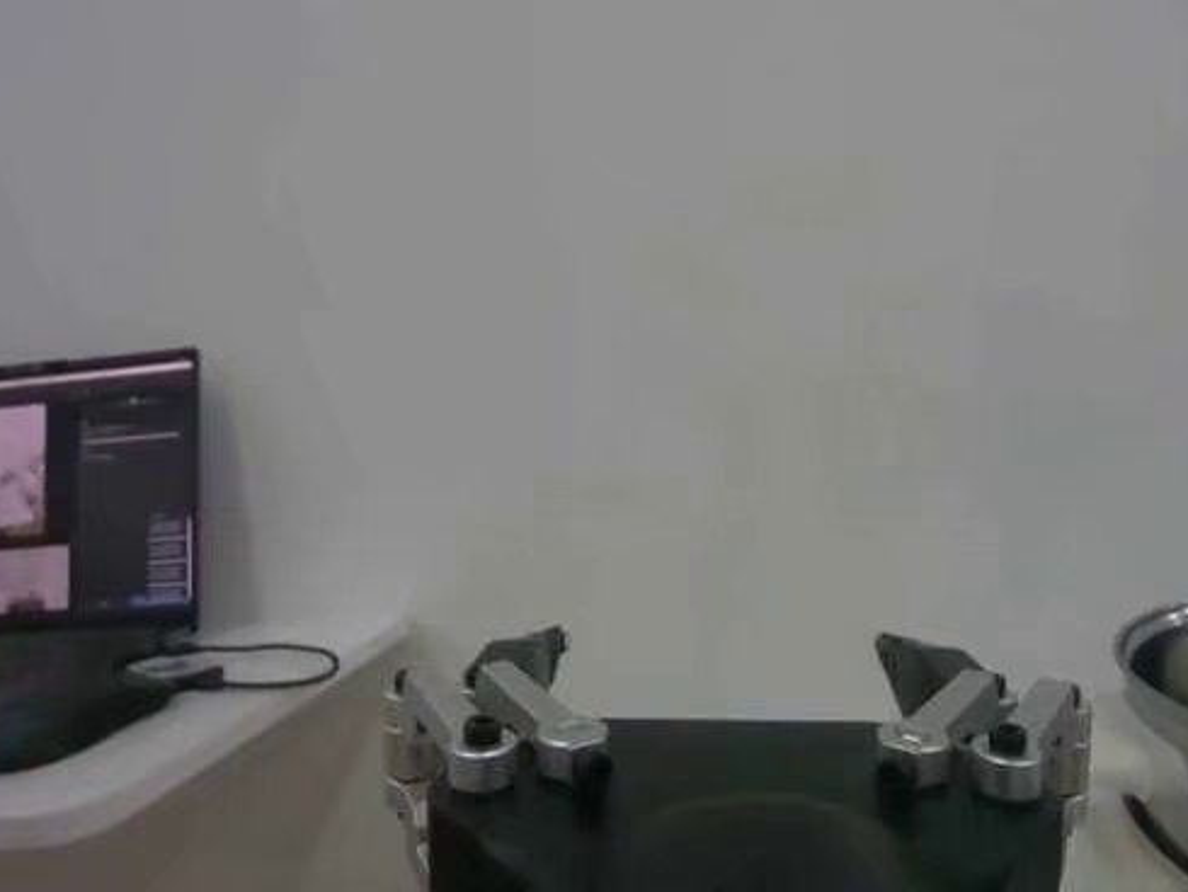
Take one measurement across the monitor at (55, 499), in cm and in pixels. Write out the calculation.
Physical span ~ 23.8 cm
Edges: (55, 362), (55, 626)
Span in pixels = 626 - 362 = 264 px
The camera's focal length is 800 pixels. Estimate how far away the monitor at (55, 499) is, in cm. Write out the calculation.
Distance from the camera = focal length * physical span / span in pixels = 800 * 23.8 / 264 = 72.1 cm
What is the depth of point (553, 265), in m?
0.71
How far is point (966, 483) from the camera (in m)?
0.67
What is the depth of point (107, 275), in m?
0.76
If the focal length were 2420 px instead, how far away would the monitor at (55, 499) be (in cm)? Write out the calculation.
Distance from the camera = focal length * physical span / span in pixels = 2420 * 23.8 / 264 = 218.2 cm
